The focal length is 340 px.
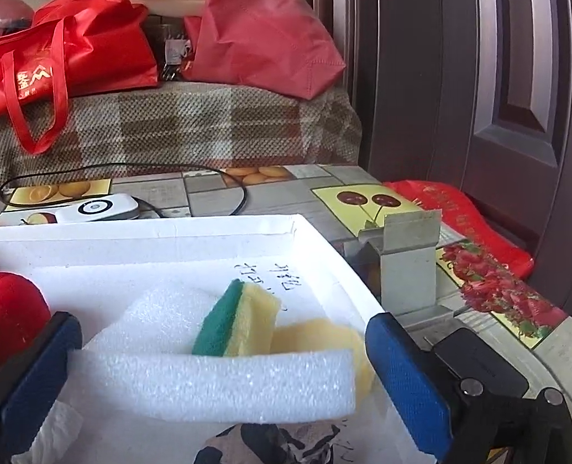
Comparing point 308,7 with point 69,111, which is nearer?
point 69,111

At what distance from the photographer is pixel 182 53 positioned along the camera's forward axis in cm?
63.5

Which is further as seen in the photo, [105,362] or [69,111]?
[69,111]

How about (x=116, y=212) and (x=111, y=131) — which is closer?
(x=116, y=212)

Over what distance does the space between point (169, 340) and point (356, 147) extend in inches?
22.16

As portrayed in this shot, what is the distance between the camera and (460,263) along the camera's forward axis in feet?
1.010

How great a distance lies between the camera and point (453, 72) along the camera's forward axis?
23.81 inches

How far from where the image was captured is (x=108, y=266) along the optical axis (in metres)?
0.251

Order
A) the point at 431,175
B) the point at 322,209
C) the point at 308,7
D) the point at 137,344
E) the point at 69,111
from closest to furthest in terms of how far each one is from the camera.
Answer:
the point at 137,344
the point at 322,209
the point at 69,111
the point at 308,7
the point at 431,175

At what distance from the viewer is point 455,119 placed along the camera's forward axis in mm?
631

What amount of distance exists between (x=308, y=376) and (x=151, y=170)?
0.539m

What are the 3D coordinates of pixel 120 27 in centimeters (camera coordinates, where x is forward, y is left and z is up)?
(46.0, 27.3, 35.8)

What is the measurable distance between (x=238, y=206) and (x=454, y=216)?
1.413 feet

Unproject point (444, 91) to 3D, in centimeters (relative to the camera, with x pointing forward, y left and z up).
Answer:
(64.1, -35.8, 29.4)

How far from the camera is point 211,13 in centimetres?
47.5

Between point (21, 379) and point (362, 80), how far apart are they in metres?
0.716

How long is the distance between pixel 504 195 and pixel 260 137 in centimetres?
46.9

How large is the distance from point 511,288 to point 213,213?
1.075ft

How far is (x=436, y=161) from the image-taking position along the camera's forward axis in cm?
70.4

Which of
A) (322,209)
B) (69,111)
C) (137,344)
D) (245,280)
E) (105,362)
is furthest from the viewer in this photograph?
(69,111)

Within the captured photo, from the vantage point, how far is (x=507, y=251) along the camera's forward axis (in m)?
0.508

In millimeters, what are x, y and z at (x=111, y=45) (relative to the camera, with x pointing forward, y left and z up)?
(448, 277, 312)

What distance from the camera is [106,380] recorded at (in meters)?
0.087
